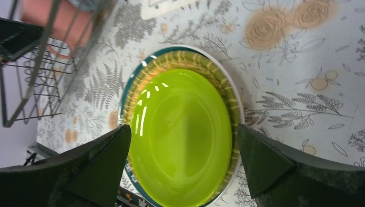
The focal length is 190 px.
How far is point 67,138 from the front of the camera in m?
0.481

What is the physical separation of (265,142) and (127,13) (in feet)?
1.150

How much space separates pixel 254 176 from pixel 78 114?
1.487 feet

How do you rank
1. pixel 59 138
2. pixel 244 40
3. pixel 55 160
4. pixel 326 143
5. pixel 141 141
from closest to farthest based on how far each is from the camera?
pixel 55 160
pixel 326 143
pixel 244 40
pixel 141 141
pixel 59 138

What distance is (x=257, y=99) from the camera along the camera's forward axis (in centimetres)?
19.6

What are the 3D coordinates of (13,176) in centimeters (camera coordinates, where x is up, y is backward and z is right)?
(-1.9, -4.8, -4.5)

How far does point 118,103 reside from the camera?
0.350 m

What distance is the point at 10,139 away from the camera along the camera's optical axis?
2.142 feet

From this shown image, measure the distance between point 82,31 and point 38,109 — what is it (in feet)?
1.455

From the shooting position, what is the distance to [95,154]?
0.297 feet

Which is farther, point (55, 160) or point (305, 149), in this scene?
point (305, 149)

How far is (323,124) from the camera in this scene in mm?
161

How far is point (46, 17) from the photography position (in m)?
0.319

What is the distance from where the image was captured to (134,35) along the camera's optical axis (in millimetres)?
332

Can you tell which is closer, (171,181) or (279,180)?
(279,180)

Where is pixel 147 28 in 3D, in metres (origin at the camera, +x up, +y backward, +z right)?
(0.130, -0.312, -0.062)

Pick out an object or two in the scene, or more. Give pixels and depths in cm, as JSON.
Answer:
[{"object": "yellow-orange plate", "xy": [185, 60], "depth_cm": 21.0}, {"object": "lime-green plate", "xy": [181, 129], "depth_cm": 22.2}]

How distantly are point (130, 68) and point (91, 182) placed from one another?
27.1cm
